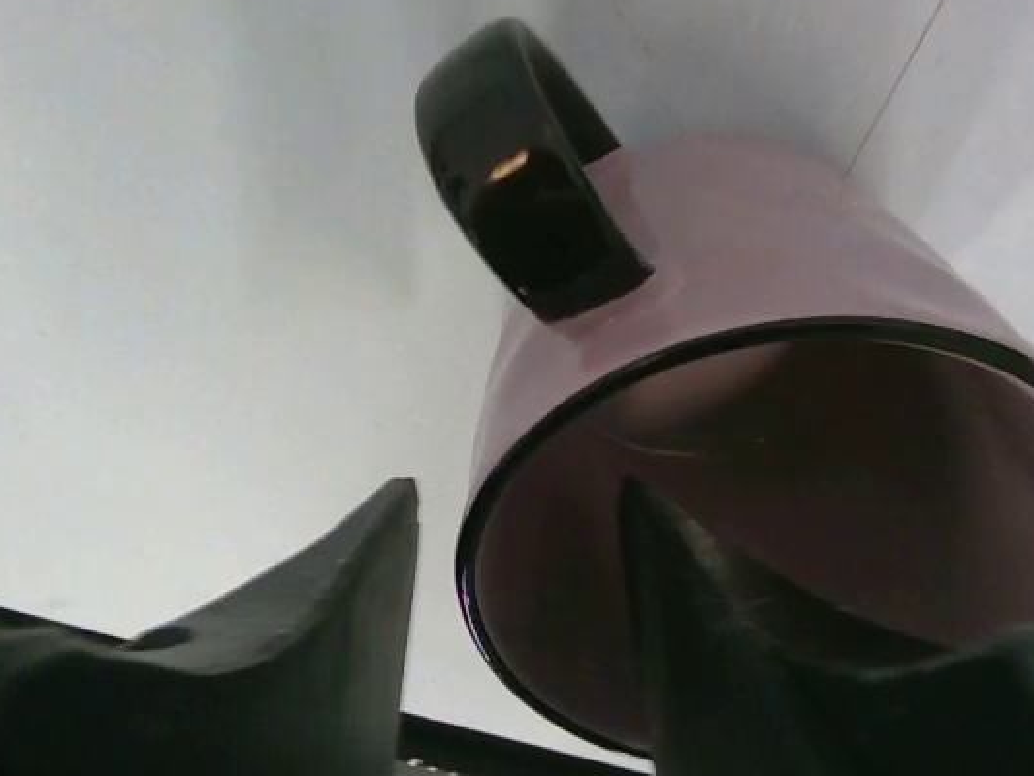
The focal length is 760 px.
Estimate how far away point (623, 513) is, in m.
0.145
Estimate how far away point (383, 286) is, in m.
0.176
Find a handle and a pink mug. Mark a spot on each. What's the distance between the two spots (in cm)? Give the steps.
Handle: at (509, 132), depth ≈ 8.4 cm
Pink mug: at (734, 336), depth ≈ 8.1 cm
Gap across the image ≈ 3.3 cm
Depth gap = 8.4 - 8.1 = 0.3 cm
Distance = sqrt(gap across the image^2 + depth gap^2) = sqrt(3.3^2 + 0.3^2) = 3.3 cm
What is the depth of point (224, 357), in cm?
18.9
